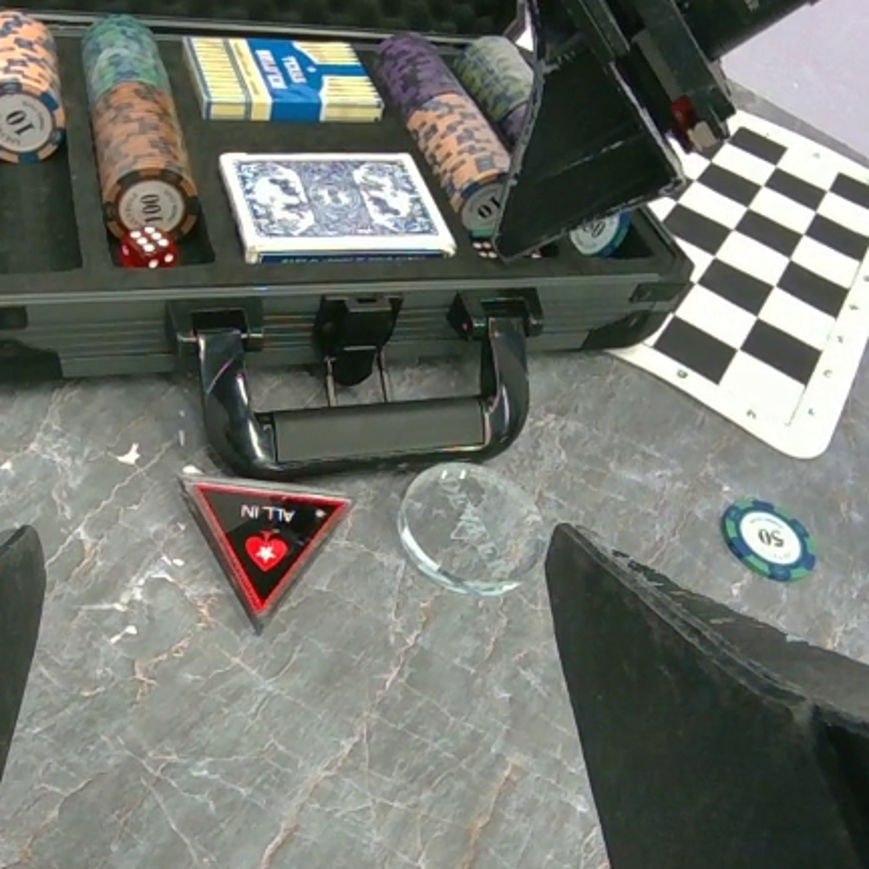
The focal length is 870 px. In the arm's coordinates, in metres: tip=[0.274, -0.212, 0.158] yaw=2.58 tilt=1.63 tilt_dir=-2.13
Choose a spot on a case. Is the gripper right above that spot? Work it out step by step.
Case: pixel (41, 312)
Where the gripper would land: (227, 840)
Offset right in the picture ≈ -0.081 m
Offset up in the picture ≈ 0.164 m
Picture right, in the arm's axes = (cos(yaw), sin(yaw)) = (cos(2.58), sin(2.58)) = (-0.846, 0.533)
Picture up, in the arm's axes = (-sin(yaw), cos(yaw)) = (-0.533, -0.846)
Move = offset right * picture right + offset up * picture up = -0.081 * (-0.846, 0.533) + 0.164 * (-0.533, -0.846) = (-0.019, -0.182) m
New position = tip + move = (0.274, -0.212) + (-0.019, -0.182) = (0.255, -0.394) m
Distance to move = sqrt((-0.019)^2 + (-0.182)^2) = 0.183 m
Lined up (within 0.02 m)? 0.183 >= 0.02, so no
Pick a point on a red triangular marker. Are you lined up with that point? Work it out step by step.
Red triangular marker: pixel (266, 524)
Where the gripper would land: (227, 840)
Offset right in the picture ≈ 0.008 m
Offset up in the picture ≈ 0.110 m
Picture right, in the arm's axes = (cos(yaw), sin(yaw)) = (cos(2.58), sin(2.58)) = (-0.846, 0.533)
Picture up, in the arm's axes = (-sin(yaw), cos(yaw)) = (-0.533, -0.846)
Move = offset right * picture right + offset up * picture up = 0.008 * (-0.846, 0.533) + 0.110 * (-0.533, -0.846) = (-0.065, -0.089) m
New position = tip + move = (0.274, -0.212) + (-0.065, -0.089) = (0.209, -0.301) m
Distance to move = sqrt((-0.065)^2 + (-0.089)^2) = 0.110 m
Lined up (within 0.02 m)? 0.110 >= 0.02, so no
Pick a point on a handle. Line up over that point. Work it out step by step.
Handle: pixel (290, 443)
Where the gripper would land: (227, 840)
Offset right in the picture ≈ 0.016 m
Offset up in the picture ≈ 0.139 m
Picture right, in the arm's axes = (cos(yaw), sin(yaw)) = (cos(2.58), sin(2.58)) = (-0.846, 0.533)
Picture up, in the arm's axes = (-sin(yaw), cos(yaw)) = (-0.533, -0.846)
Move = offset right * picture right + offset up * picture up = 0.016 * (-0.846, 0.533) + 0.139 * (-0.533, -0.846) = (-0.088, -0.109) m
New position = tip + move = (0.274, -0.212) + (-0.088, -0.109) = (0.186, -0.321) m
Distance to move = sqrt((-0.088)^2 + (-0.109)^2) = 0.140 m
Lined up to begin with (within 0.02 m)? 0.140 >= 0.02, so no
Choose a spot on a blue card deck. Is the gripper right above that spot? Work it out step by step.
Blue card deck: pixel (326, 206)
Where the gripper would land: (227, 840)
Offset right in the picture ≈ 0.025 m
Offset up in the picture ≈ 0.237 m
Picture right, in the arm's axes = (cos(yaw), sin(yaw)) = (cos(2.58), sin(2.58)) = (-0.846, 0.533)
Picture up, in the arm's axes = (-sin(yaw), cos(yaw)) = (-0.533, -0.846)
Move = offset right * picture right + offset up * picture up = 0.025 * (-0.846, 0.533) + 0.237 * (-0.533, -0.846) = (-0.147, -0.187) m
New position = tip + move = (0.274, -0.212) + (-0.147, -0.187) = (0.127, -0.399) m
Distance to move = sqrt((-0.147)^2 + (-0.187)^2) = 0.238 m
Lined up (within 0.02 m)? 0.238 >= 0.02, so no
